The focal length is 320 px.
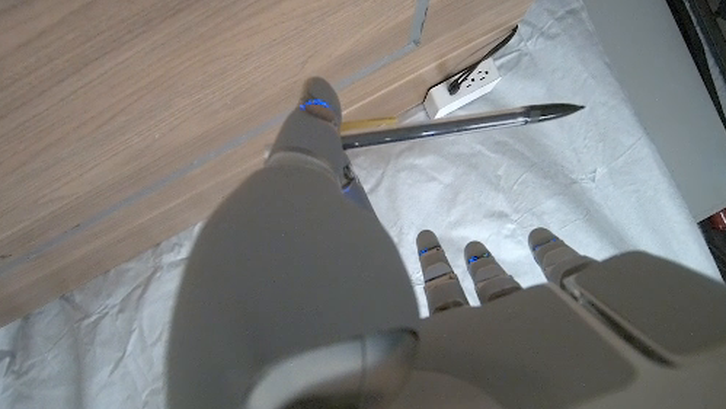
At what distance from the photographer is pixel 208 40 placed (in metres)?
0.269

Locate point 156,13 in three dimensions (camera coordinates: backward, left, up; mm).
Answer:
(-226, 138, 117)

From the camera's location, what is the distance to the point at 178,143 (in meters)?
0.386

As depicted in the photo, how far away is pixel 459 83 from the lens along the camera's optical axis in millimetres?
628

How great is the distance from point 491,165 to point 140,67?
622 mm

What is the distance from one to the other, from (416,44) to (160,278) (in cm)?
67.4

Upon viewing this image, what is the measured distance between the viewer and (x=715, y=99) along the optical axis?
1396 mm

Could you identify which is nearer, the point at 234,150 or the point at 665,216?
the point at 234,150

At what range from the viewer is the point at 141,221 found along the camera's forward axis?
556mm

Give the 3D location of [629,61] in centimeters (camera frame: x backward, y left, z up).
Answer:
(-143.0, -115.3, 56.2)

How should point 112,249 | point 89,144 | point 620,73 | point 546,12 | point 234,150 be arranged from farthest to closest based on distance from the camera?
point 620,73 > point 546,12 > point 112,249 > point 234,150 > point 89,144

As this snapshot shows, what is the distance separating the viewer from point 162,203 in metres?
0.521

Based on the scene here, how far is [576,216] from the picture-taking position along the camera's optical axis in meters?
0.668

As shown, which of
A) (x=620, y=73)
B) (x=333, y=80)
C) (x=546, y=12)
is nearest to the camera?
(x=333, y=80)

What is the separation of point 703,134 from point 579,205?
1.270m

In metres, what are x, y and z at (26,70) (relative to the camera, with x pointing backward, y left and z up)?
(-0.217, 0.218, 0.079)

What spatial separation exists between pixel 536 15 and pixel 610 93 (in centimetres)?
21.1

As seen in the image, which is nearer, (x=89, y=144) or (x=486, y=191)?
(x=89, y=144)

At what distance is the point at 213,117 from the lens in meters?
0.374

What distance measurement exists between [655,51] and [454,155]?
4.546 ft

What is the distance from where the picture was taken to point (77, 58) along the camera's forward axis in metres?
0.228

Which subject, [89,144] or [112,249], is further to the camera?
[112,249]

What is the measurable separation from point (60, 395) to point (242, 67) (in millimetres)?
871
